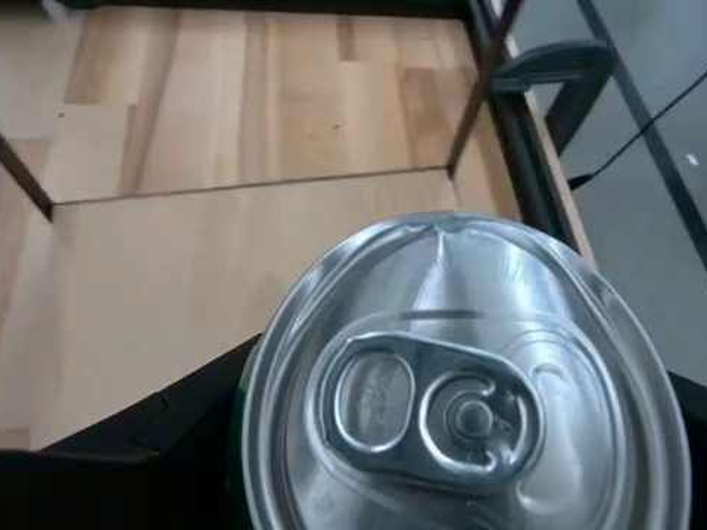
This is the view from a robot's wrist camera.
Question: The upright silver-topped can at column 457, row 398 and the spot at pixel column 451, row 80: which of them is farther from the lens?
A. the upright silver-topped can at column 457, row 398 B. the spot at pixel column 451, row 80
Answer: B

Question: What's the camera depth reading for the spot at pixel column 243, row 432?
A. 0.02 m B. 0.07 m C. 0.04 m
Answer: B

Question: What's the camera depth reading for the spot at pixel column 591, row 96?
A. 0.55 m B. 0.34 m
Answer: B

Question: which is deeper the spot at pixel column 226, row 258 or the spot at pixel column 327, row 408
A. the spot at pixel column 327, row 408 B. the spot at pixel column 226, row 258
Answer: B

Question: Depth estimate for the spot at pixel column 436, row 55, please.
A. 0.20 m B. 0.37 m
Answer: B

